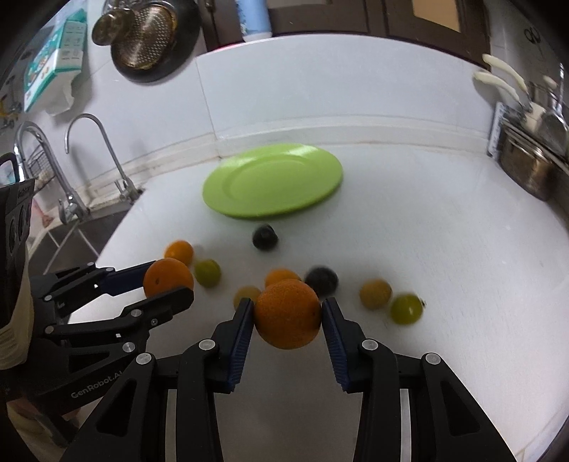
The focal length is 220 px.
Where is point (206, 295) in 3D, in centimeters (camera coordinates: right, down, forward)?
(-8.1, 5.2, 20.7)

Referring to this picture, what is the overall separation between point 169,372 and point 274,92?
0.460m

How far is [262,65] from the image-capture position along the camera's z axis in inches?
12.47

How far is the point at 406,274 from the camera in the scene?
0.192 metres

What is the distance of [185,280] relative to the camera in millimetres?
143

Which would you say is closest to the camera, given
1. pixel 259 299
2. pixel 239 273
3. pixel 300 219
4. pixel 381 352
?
pixel 381 352

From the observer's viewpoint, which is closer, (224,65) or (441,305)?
(441,305)

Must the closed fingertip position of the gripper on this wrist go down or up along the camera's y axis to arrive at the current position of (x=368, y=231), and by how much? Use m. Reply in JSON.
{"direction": "up", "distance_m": 0.050}

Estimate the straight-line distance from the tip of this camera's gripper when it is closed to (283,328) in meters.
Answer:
0.027

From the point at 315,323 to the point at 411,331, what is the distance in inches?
4.16

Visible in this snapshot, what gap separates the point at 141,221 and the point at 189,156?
0.665 feet

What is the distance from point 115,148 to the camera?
0.413m

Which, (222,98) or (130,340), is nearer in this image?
(130,340)

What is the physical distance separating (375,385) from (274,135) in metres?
0.459

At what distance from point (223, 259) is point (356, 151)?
1.071ft

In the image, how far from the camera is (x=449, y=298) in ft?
0.539

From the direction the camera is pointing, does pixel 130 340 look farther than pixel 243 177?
No

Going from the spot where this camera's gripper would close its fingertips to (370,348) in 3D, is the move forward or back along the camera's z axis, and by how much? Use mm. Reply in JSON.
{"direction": "back", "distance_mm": 59}

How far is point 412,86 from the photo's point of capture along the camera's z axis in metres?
0.318

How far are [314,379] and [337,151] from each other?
390 mm

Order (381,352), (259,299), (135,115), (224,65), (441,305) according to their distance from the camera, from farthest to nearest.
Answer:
(135,115)
(224,65)
(441,305)
(259,299)
(381,352)

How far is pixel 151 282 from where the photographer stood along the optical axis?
136mm

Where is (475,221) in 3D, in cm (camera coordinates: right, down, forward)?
(26.7, -3.2, 22.5)

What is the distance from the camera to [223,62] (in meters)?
0.304

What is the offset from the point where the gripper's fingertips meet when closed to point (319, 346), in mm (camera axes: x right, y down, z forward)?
(25, 45, 31)

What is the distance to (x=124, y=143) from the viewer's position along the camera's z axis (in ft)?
1.343

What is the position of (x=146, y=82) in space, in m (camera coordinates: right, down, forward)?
(-0.312, -0.356, 0.307)
